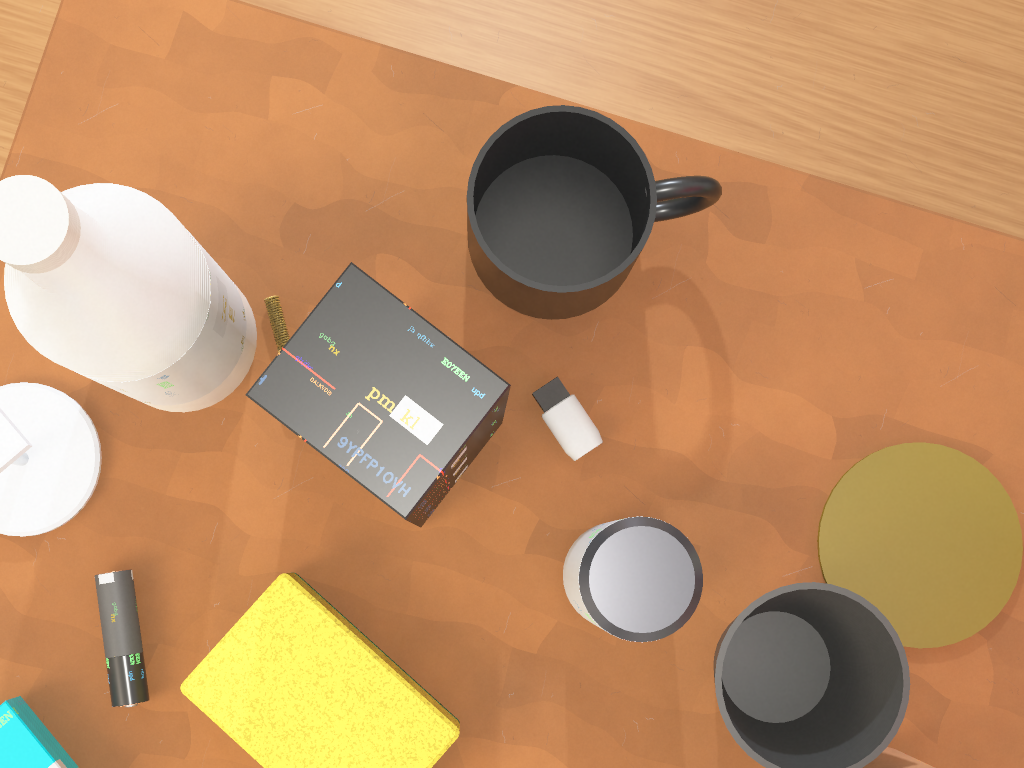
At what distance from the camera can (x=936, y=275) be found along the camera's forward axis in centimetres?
85.9

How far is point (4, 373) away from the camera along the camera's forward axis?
0.843 metres

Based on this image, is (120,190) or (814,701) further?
(814,701)

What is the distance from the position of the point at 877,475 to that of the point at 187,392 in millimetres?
345

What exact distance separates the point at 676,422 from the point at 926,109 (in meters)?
0.924

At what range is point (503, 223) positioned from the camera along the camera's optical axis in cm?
85.2

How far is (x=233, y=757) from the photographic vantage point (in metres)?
0.826

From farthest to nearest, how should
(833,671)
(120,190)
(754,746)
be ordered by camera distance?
(833,671), (754,746), (120,190)

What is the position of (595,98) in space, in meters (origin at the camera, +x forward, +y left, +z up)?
(1.654, -0.083, 0.282)

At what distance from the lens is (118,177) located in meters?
0.854

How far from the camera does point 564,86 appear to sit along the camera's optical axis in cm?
165.5

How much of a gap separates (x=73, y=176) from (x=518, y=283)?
250mm

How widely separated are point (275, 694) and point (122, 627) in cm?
8.6

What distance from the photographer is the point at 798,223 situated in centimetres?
86.0

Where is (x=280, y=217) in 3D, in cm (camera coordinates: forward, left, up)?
(85.4, 11.8, 8.5)

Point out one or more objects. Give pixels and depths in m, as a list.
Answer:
- coaster [923, 541]: 0.841 m
- box [383, 395]: 0.651 m

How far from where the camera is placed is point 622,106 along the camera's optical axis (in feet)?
5.427

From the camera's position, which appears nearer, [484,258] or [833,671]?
[484,258]
